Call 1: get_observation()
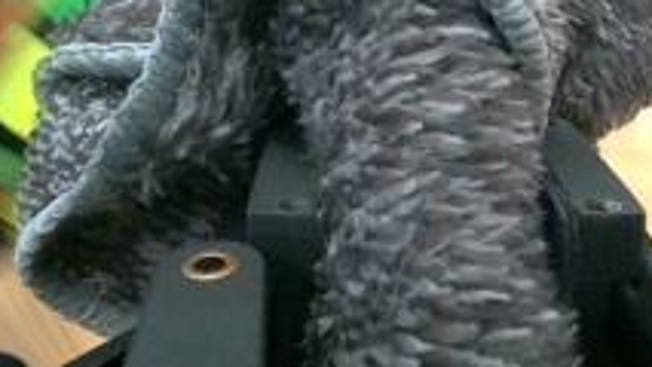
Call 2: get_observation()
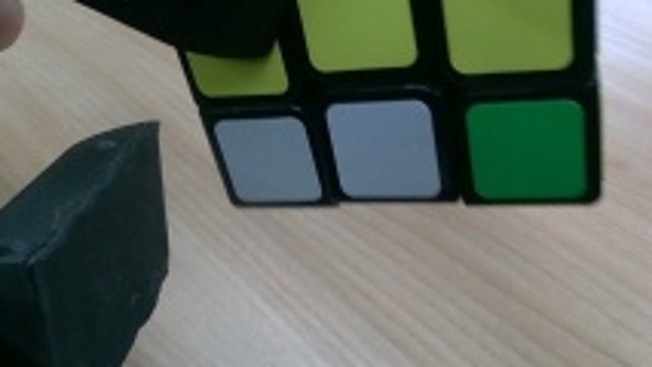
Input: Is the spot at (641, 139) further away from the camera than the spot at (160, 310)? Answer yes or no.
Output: yes
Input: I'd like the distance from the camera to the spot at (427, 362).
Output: 8.1 inches
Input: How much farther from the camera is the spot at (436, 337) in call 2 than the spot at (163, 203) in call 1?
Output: 4.8 inches
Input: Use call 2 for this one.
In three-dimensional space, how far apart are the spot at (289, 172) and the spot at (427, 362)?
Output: 5.6 inches
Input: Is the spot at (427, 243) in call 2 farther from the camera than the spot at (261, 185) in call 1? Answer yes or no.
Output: yes
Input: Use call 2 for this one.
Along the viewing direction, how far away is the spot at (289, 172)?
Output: 3.2 inches
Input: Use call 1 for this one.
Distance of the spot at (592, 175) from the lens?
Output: 3.1 inches
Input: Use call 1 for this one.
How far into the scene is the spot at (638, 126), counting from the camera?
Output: 11.6 inches
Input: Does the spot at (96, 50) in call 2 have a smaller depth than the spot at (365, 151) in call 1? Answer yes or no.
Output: no
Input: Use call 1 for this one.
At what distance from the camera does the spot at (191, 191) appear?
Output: 3.7 inches
